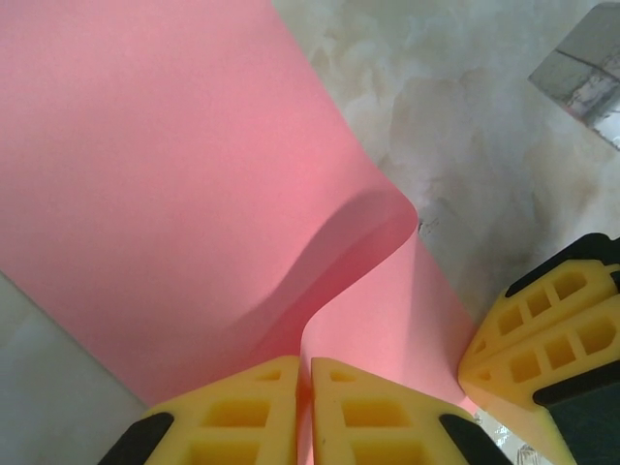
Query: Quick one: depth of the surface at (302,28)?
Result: approx. 116 mm
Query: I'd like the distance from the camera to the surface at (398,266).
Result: approx. 131 mm
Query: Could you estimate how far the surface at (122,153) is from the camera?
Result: approx. 90 mm
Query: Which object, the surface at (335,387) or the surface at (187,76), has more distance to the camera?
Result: the surface at (187,76)
